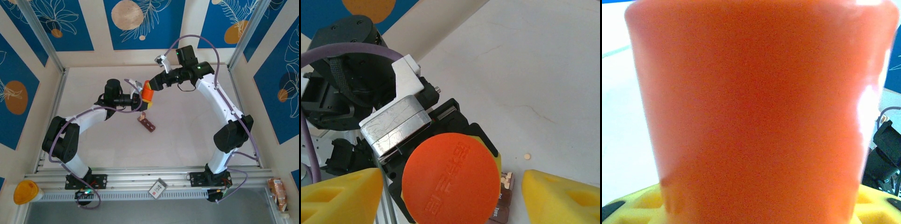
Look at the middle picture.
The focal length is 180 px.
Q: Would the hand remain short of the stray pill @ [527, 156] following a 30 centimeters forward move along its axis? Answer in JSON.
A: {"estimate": false}
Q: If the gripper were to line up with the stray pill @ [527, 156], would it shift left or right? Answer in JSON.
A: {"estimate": "right"}
